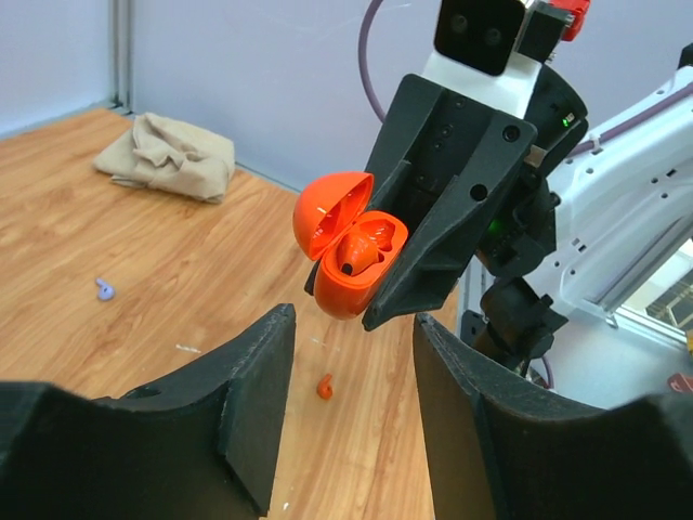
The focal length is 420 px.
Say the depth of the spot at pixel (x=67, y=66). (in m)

Around 0.692 metres.

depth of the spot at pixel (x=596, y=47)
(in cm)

About 59.5 centimetres.

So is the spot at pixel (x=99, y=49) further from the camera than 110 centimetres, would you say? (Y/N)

N.

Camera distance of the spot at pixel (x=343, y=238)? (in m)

0.149 metres.

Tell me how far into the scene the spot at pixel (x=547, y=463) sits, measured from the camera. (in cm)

Close to 5.1 centimetres.

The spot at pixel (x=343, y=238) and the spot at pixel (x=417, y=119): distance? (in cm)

approx 8.9 centimetres

